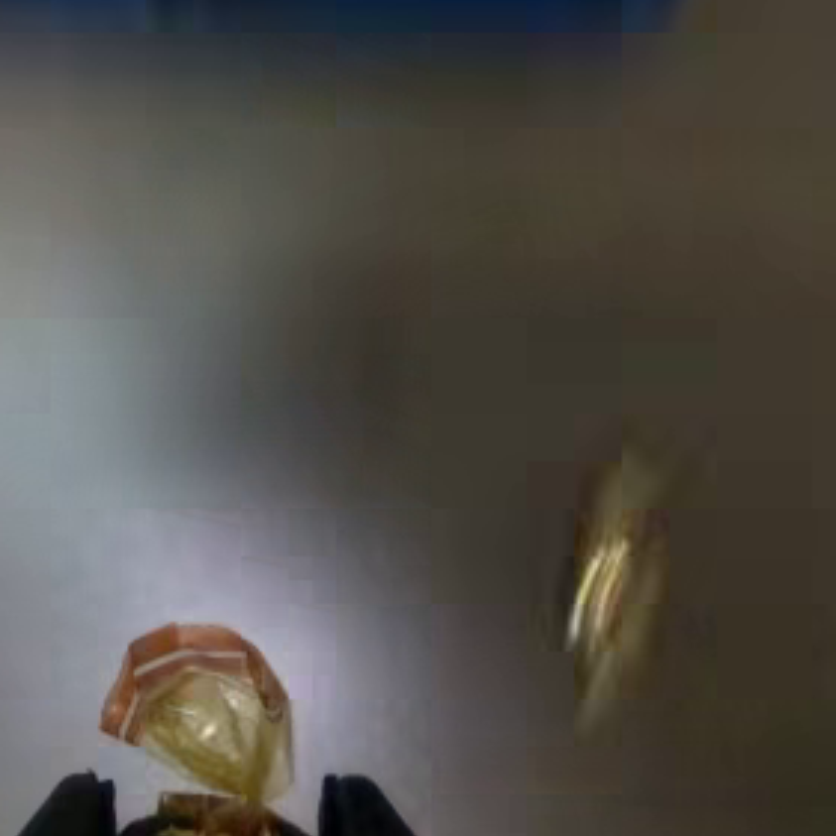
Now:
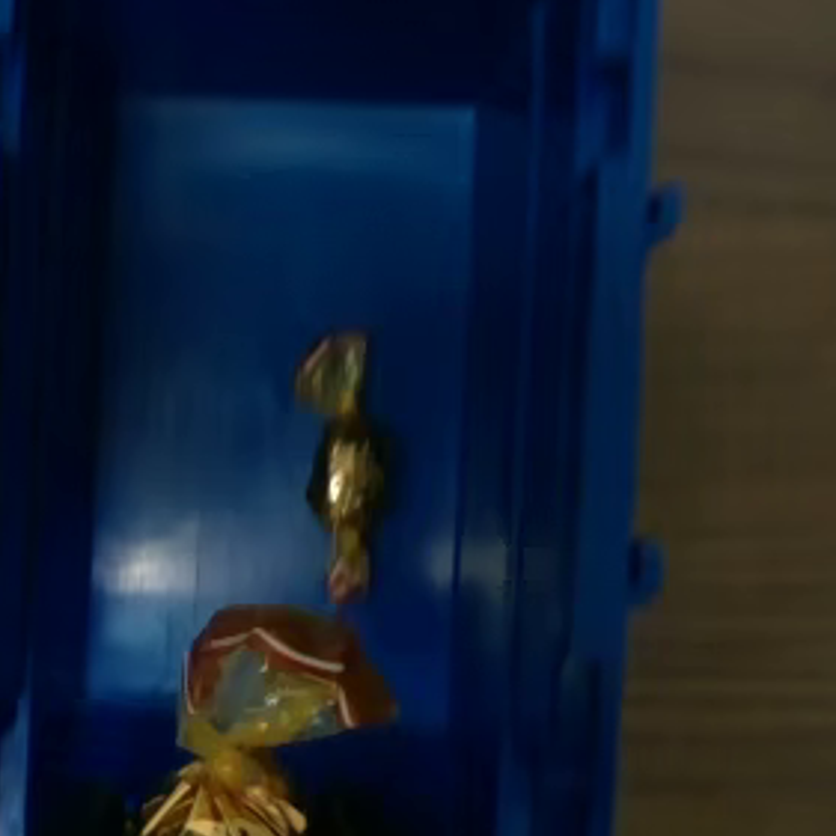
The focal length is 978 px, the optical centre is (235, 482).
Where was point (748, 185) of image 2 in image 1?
out of view
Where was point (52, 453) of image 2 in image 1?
out of view
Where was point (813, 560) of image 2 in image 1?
out of view
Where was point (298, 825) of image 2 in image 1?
on the gripper
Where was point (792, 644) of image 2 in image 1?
out of view
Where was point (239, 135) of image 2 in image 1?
out of view
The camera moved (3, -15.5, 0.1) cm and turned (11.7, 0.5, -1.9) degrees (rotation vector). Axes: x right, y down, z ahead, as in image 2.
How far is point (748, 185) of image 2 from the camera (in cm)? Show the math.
In image 1: out of view, so can't triangulate
Depth ~ 22.0 cm
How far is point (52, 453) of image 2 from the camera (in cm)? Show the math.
In image 1: out of view, so can't triangulate
Depth ~ 18.0 cm
